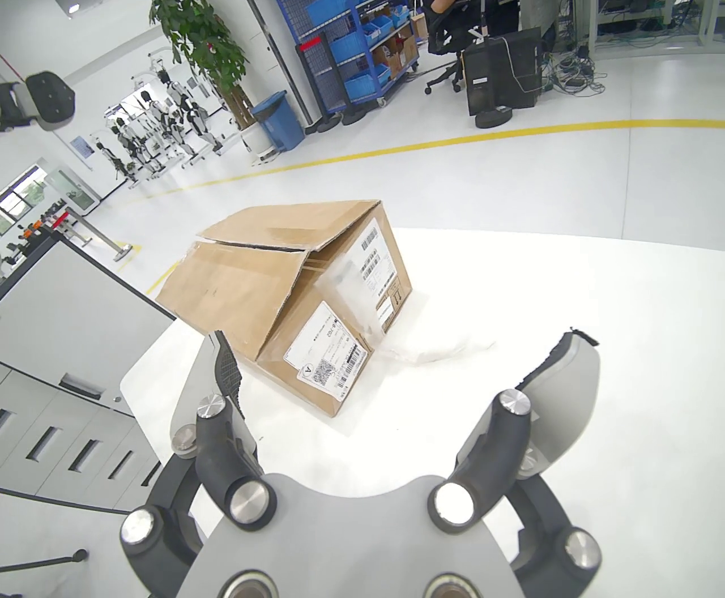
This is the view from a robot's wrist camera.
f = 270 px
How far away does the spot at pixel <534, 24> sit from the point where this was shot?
1.781 metres, roughly.
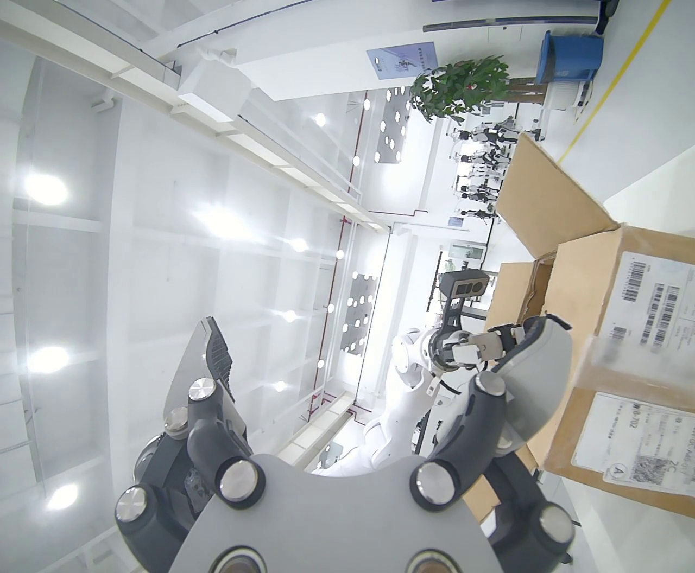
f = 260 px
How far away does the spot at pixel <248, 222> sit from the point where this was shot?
4.270 metres, roughly.
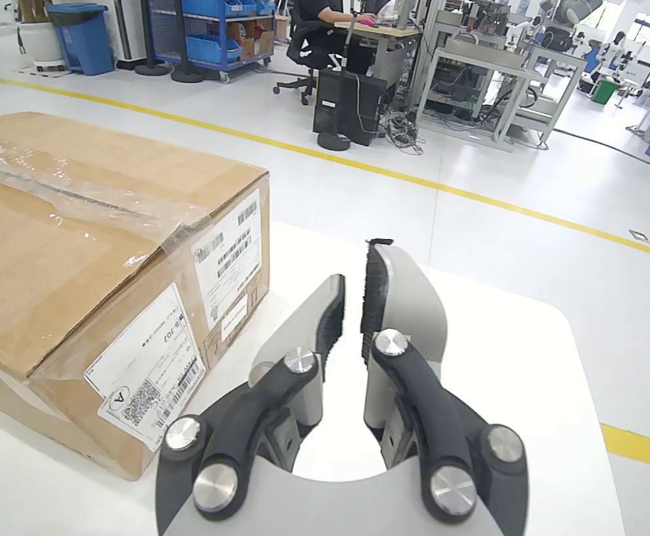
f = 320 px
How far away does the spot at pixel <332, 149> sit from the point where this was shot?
2.242 metres, roughly.
